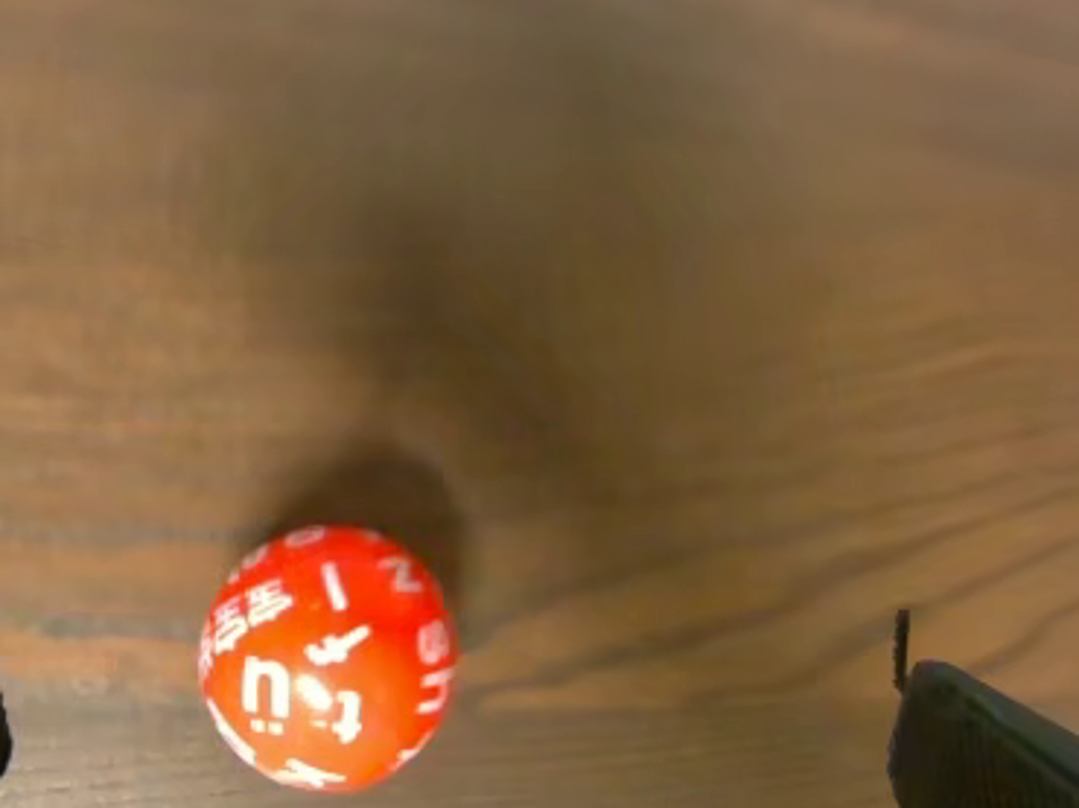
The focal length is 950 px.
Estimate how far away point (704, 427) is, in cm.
30.0
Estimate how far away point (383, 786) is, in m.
0.260
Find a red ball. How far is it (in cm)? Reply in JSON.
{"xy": [330, 637], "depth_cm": 20.6}
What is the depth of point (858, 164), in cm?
33.1
